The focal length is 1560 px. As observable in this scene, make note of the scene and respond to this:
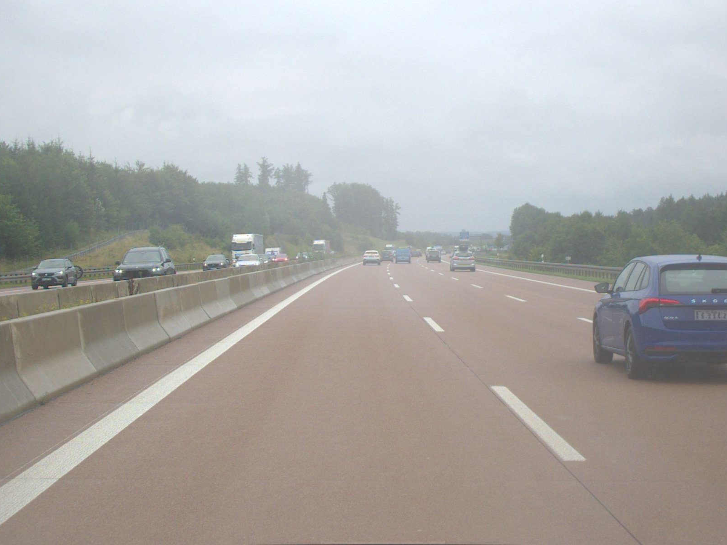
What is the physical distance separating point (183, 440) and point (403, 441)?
1.75 m

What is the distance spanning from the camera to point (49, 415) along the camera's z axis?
14.0 m

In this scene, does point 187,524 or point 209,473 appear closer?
point 187,524

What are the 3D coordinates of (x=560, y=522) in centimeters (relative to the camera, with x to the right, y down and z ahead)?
(111, 139, 872)

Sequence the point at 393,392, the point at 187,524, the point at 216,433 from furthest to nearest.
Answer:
the point at 393,392
the point at 216,433
the point at 187,524

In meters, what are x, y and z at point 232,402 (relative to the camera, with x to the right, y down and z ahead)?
(-1.27, 1.26, 15.16)

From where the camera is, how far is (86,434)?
12.8 metres

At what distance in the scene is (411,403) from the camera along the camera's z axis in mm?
15275

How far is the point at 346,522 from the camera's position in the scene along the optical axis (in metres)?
8.72

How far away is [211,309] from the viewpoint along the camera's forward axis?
30884 millimetres

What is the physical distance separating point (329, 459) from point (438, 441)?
4.61ft

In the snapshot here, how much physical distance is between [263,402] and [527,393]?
290 centimetres

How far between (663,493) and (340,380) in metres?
8.46

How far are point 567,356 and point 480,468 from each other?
11.6 meters

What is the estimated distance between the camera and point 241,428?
42.9ft

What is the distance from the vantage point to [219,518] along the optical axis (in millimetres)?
8712

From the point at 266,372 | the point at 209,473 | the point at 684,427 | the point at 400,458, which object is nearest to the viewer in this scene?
the point at 209,473

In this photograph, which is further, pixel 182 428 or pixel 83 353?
pixel 83 353

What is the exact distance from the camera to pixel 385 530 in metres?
8.47

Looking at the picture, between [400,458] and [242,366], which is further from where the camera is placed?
[242,366]

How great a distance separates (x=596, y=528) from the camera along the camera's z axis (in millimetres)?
8527

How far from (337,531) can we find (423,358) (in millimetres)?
13108

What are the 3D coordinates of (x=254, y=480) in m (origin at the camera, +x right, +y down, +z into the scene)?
(-0.70, 1.34, 10.08)
